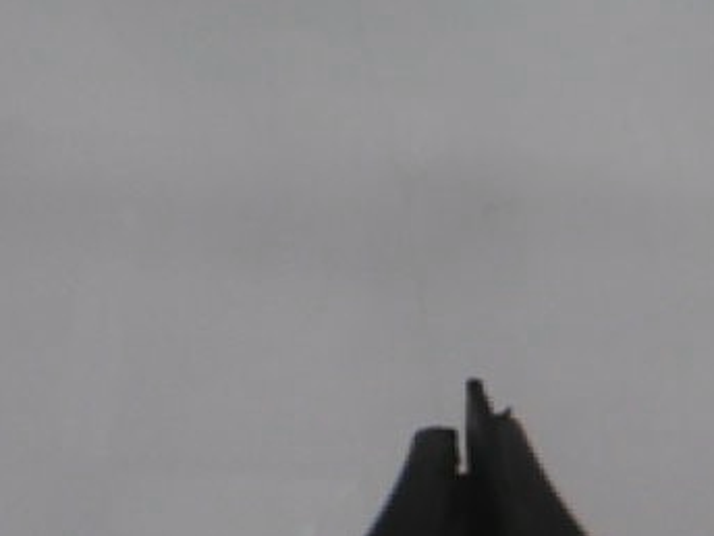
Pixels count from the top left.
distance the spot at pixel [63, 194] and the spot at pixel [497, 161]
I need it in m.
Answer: 0.152 m
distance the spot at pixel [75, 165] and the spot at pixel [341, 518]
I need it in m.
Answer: 0.164 m
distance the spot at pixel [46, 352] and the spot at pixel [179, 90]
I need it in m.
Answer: 0.112 m
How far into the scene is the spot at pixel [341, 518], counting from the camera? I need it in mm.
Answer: 399 mm
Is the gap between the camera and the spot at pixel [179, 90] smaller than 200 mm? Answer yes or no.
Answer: no
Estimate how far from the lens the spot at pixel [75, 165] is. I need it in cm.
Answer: 36.5 cm
